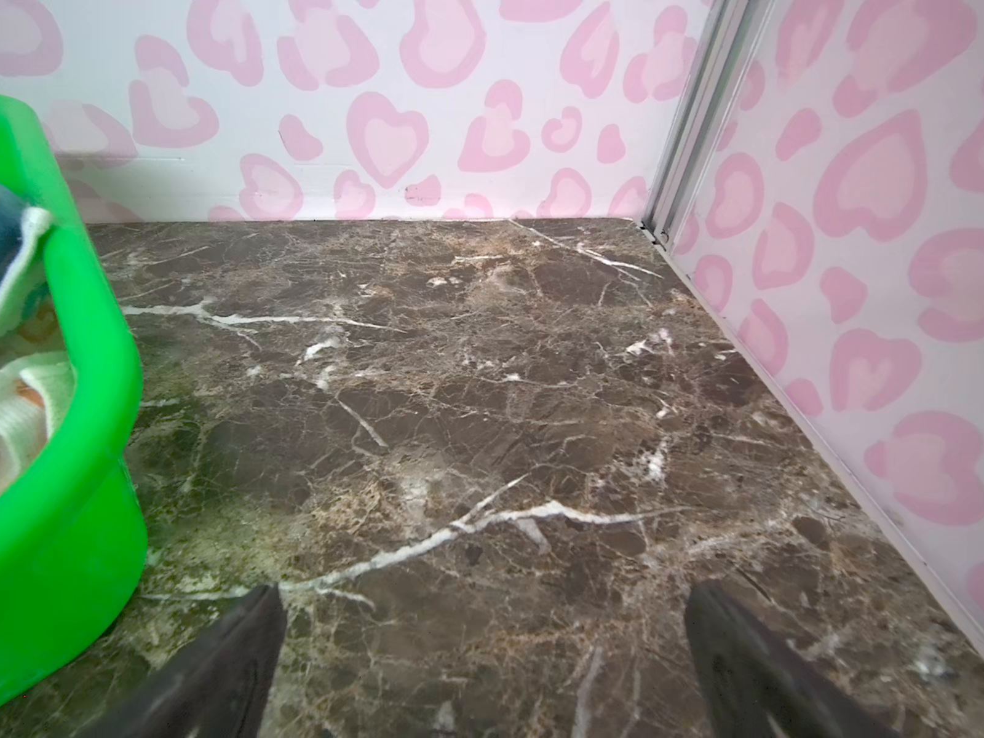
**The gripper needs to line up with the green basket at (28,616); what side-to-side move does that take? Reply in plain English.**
Probably 13 centimetres left.

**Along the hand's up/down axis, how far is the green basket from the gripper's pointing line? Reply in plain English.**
Target offset 3 centimetres down.

